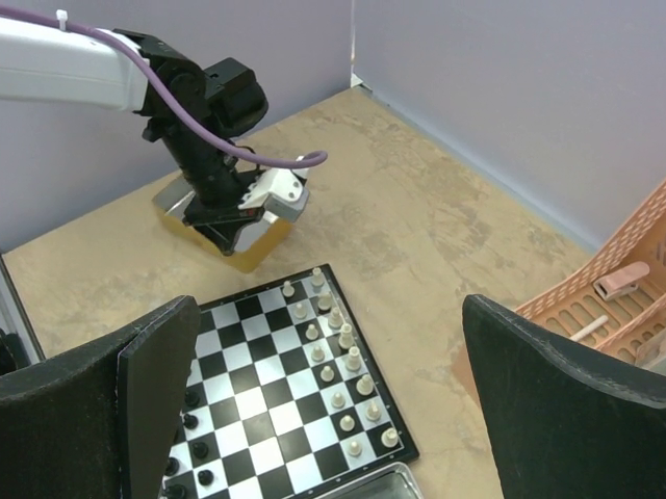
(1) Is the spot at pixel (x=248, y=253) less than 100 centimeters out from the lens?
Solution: Yep.
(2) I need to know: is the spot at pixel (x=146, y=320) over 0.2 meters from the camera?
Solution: Nope.
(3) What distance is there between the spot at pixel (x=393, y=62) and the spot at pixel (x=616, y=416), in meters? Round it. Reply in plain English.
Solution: Straight-line distance, the spot at pixel (x=393, y=62) to the spot at pixel (x=616, y=416): 0.87 meters.
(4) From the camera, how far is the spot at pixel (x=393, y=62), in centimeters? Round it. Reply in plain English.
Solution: From the viewpoint of this photo, the spot at pixel (x=393, y=62) is 85 centimeters away.
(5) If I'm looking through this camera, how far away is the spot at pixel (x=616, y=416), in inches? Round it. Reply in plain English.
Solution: The spot at pixel (x=616, y=416) sits 3 inches from the camera.
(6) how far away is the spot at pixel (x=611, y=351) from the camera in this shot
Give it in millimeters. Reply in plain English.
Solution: The estimated depth of the spot at pixel (x=611, y=351) from the camera is 572 millimeters.
